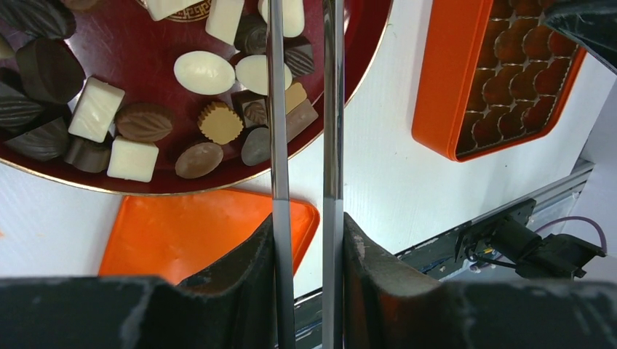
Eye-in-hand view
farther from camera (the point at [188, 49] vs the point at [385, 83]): The point at [385, 83]
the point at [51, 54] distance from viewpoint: 6 inches
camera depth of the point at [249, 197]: 11 inches
